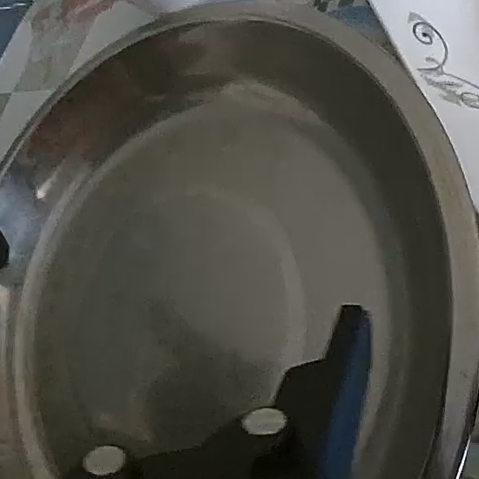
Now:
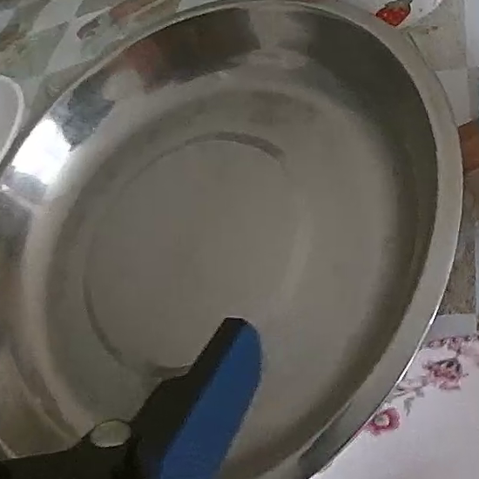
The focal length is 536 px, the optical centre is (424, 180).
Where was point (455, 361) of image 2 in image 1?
out of view
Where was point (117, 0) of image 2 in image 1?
out of view
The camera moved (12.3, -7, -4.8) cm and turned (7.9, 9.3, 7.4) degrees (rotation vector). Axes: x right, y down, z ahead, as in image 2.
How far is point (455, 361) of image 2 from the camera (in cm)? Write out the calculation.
Match in image 1: out of view, so can't triangulate
Estimated depth: about 17.2 cm
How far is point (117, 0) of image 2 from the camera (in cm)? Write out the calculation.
Match in image 1: out of view, so can't triangulate
Estimated depth: about 37.5 cm
